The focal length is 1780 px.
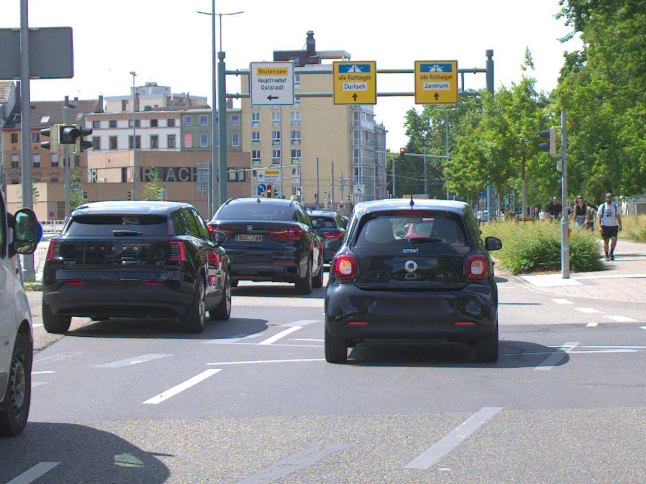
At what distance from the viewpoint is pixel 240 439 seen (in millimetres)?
11243

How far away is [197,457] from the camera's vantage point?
34.2 feet

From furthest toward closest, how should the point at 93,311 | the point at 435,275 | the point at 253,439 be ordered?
1. the point at 93,311
2. the point at 435,275
3. the point at 253,439

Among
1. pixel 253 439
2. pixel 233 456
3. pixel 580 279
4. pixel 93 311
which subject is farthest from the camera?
pixel 580 279

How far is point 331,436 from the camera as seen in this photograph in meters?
11.3

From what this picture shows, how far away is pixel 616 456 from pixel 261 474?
224 cm

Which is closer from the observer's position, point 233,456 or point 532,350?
point 233,456

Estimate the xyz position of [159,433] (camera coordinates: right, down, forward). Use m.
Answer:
(-1.06, 1.23, 11.58)

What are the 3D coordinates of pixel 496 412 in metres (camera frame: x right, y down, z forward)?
(1.25, 1.22, 12.78)

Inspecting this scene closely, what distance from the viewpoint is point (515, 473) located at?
993 centimetres

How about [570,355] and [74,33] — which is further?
[74,33]

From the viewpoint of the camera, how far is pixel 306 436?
11.4 m

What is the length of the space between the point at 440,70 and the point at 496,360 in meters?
55.4

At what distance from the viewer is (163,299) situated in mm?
19779

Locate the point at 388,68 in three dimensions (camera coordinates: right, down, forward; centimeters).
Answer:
(259, -686, 7100)

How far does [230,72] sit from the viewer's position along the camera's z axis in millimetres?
65856

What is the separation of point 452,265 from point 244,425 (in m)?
4.50

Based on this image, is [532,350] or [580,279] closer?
[532,350]

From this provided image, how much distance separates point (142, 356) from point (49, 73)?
16888mm

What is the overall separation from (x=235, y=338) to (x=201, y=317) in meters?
0.69

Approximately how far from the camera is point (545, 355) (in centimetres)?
1732

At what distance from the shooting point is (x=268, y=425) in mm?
11933

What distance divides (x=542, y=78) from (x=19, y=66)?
67.1 feet
